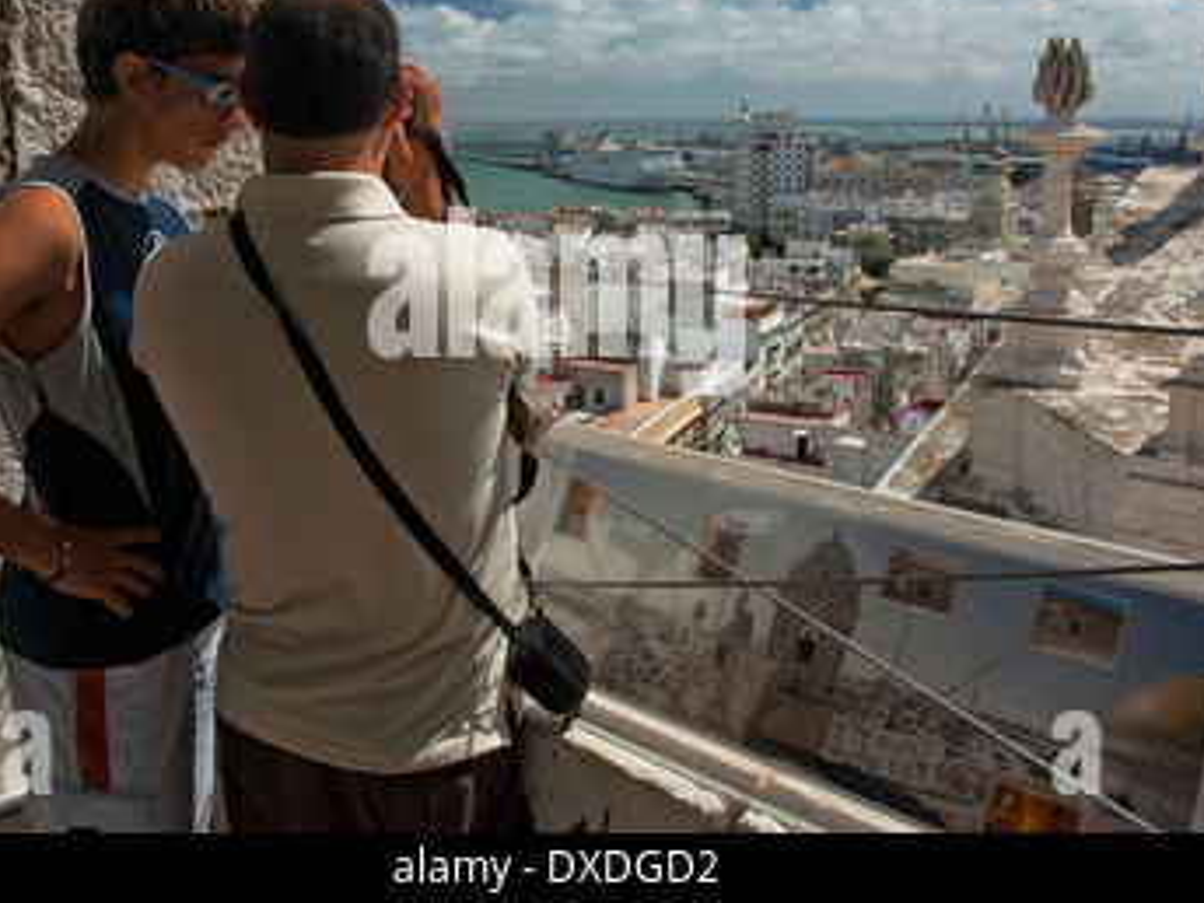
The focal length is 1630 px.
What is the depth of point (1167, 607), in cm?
227.0
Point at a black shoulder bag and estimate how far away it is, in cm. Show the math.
Position in the image: (526, 638)
Endpoints: (229, 222), (575, 715)
Apparent size = sqrt((575 - 229)^2 + (715 - 222)^2) = 602 px
Physical size ≈ 74.8 cm
Depth = focal length * physical size / apparent size = 1630 * 74.8 / 602 = 202.5 cm
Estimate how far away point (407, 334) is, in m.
1.83
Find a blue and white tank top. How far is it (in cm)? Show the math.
Position in the image: (103, 446)
Endpoints: (82, 162), (113, 663)
Apparent size = sqrt((113 - 82)^2 + (663 - 162)^2) = 502 px
Physical size ≈ 63.8 cm
Depth = focal length * physical size / apparent size = 1630 * 63.8 / 502 = 207.2 cm
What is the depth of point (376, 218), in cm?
187.9
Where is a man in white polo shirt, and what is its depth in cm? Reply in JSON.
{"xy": [295, 498], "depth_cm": 188.8}
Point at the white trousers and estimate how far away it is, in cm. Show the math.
Position in the image: (124, 740)
Endpoints: (33, 778), (211, 705)
Apparent size = sqrt((211 - 33)^2 + (778 - 705)^2) = 192 px
Physical size ≈ 25.2 cm
Depth = focal length * physical size / apparent size = 1630 * 25.2 / 192 = 213.9 cm
